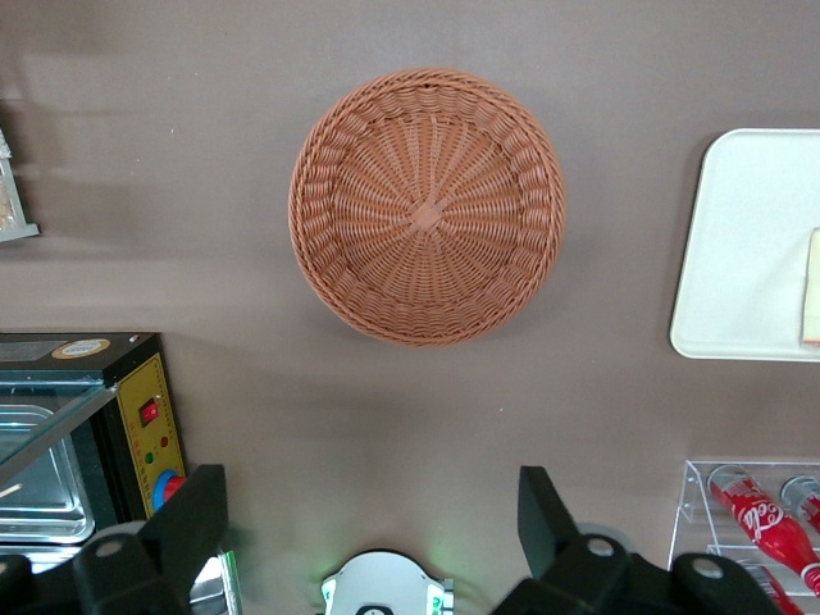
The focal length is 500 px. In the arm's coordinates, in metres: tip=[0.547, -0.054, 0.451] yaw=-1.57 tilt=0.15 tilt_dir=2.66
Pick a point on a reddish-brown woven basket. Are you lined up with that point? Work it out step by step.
Reddish-brown woven basket: at (428, 185)
Spot straight below the gripper: (427, 247)
Offset right in the picture ≈ 0.002 m
Offset up in the picture ≈ 0.071 m
Picture right, in the arm's axes = (cos(yaw), sin(yaw)) = (cos(-1.57), sin(-1.57)) = (0.001, -1.000)
Picture up, in the arm's axes = (-sin(yaw), cos(yaw)) = (1.000, 0.001)
Move = offset right × picture right + offset up × picture up = 0.002 × (0.001, -1.000) + 0.071 × (1.000, 0.001) = (0.071, -0.002) m
Target = tip + move = (0.547, -0.054) + (0.071, -0.002) = (0.618, -0.056) m
Distance to move = √(0.071² + (-0.002)²) = 0.071 m
Lined up (within 0.02 m)? 0.071 ≥ 0.02, so no
